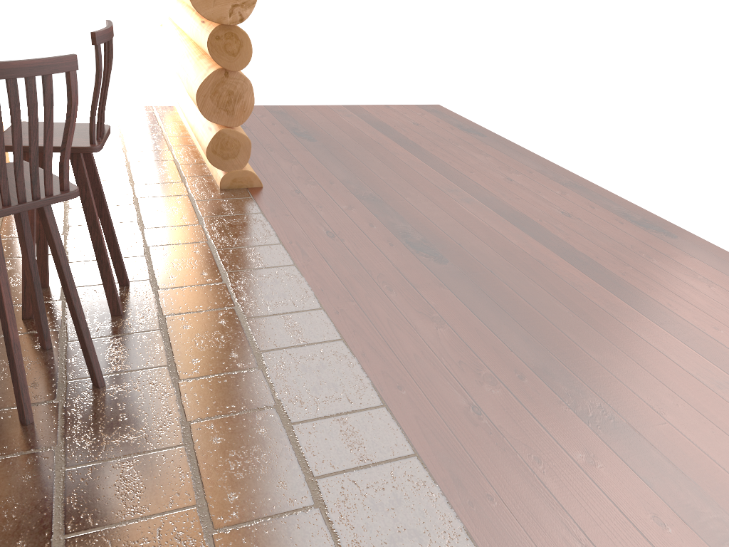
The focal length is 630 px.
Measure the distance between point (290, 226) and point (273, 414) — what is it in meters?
1.90

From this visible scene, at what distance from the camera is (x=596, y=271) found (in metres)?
4.01

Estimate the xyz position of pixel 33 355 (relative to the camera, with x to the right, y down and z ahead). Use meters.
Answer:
(-1.45, 0.36, 2.77)

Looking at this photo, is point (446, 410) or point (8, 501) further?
point (446, 410)

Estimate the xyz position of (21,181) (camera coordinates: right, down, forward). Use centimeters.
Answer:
(-112, -30, 207)

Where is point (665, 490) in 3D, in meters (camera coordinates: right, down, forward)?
(1.12, 0.81, 2.36)

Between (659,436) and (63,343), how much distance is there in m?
2.63

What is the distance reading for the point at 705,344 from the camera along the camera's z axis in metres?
3.33

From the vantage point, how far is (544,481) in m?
2.35

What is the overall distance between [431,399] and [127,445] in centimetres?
123

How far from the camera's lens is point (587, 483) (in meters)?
2.36

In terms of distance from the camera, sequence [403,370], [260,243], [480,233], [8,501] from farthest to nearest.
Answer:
1. [480,233]
2. [260,243]
3. [403,370]
4. [8,501]

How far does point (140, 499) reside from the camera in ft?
6.95

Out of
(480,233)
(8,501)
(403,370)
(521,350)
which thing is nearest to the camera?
(8,501)

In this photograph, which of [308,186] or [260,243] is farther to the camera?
[308,186]

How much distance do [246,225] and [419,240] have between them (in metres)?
1.15

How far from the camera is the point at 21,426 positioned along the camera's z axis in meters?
2.38

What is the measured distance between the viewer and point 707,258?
4341 millimetres

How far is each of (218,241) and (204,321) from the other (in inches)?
37.2

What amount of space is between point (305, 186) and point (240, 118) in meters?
0.72

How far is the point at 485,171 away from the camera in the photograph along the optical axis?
5699mm

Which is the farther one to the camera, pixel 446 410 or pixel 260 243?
pixel 260 243

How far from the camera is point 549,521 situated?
7.17ft
